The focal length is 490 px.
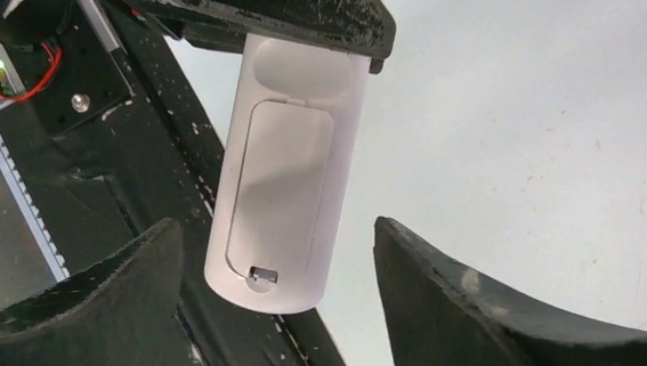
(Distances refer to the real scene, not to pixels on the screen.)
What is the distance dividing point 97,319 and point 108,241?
0.311 meters

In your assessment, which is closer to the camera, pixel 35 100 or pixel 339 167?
pixel 339 167

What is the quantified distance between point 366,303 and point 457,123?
15.2 cm

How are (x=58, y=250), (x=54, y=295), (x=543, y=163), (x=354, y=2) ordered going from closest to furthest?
(x=54, y=295), (x=354, y=2), (x=58, y=250), (x=543, y=163)

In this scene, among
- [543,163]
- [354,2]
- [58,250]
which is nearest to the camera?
[354,2]

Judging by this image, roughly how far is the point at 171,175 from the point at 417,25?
0.224 metres

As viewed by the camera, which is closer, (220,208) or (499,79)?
(220,208)

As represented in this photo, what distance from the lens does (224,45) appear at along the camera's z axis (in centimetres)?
18.4

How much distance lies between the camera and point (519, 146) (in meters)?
0.384

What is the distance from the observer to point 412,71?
1.268 feet

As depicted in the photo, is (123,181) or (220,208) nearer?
(220,208)

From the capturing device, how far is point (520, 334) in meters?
0.065

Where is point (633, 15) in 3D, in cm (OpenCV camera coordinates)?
(24.0, -13.1, 39.8)

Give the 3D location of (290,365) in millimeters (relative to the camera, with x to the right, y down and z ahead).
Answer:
(-25, 133, 359)

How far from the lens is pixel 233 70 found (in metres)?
0.380

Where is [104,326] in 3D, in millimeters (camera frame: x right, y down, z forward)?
(-36, 24, 79)

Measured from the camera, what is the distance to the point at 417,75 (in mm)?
386

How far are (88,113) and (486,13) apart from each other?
1.054 ft

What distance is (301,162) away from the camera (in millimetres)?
169

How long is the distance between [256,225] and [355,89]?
0.191ft

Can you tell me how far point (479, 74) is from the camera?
38.8 centimetres

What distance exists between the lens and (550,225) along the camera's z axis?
0.379 meters

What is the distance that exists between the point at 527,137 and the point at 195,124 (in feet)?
0.838
